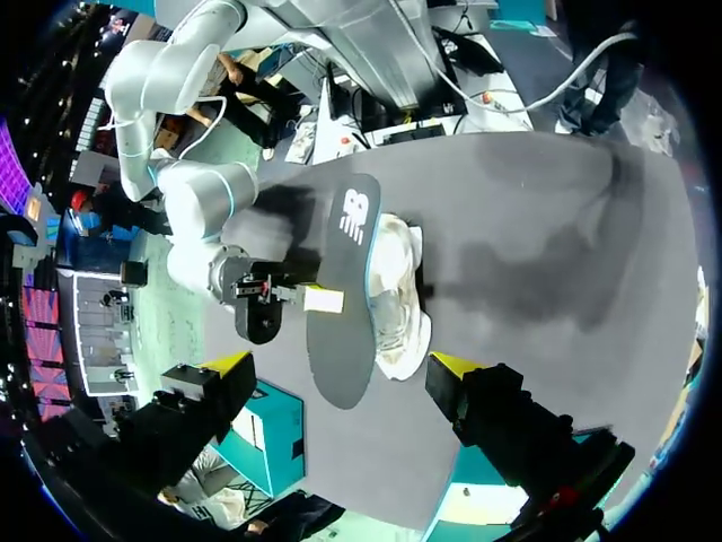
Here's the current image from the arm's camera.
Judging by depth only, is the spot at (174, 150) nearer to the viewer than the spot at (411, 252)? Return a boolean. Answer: false
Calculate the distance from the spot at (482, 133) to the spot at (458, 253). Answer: Around 26.5 cm.
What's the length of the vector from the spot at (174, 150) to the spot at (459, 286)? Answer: Best guess: 595.3 cm.
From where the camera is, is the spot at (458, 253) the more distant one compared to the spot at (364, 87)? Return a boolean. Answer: false
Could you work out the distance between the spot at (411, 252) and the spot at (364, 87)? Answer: Estimated: 69.3 cm.
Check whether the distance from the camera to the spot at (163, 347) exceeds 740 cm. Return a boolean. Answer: false
